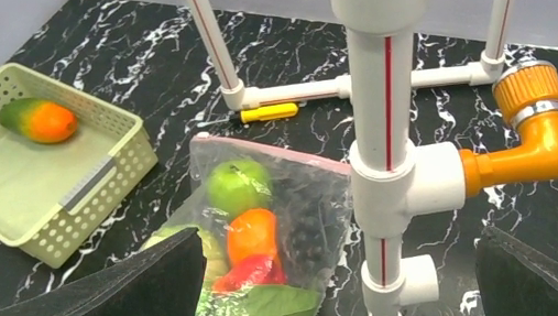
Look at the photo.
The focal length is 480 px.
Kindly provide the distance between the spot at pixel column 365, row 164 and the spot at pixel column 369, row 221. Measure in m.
0.047 m or so.

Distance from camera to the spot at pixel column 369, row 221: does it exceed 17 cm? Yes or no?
yes

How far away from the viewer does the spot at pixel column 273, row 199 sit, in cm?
About 62.5 cm from the camera.

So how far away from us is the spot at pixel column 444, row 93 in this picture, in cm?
68.5 cm or so.

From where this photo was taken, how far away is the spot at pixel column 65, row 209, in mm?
The spot at pixel column 65, row 209 sits about 588 mm away.

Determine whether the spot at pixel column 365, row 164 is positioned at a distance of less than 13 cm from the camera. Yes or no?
no

